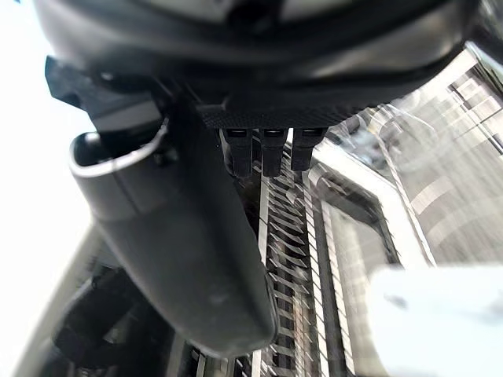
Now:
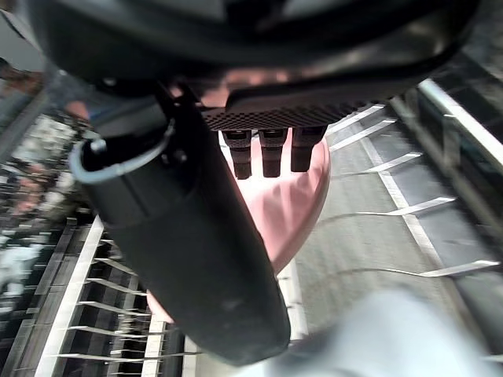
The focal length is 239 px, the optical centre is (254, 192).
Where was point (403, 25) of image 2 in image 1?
on the gripper
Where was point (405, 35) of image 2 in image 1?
on the gripper
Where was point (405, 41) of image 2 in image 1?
on the gripper
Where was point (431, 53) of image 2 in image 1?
on the gripper
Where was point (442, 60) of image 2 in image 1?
on the gripper
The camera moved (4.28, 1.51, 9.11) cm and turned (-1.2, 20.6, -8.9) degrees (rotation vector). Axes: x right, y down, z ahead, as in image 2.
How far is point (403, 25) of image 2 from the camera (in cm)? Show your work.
Match in image 1: it moves with the camera, so can't triangulate
Depth ≈ 4.2 cm
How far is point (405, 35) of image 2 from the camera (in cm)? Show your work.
Match in image 1: it moves with the camera, so can't triangulate
Depth ≈ 4.3 cm
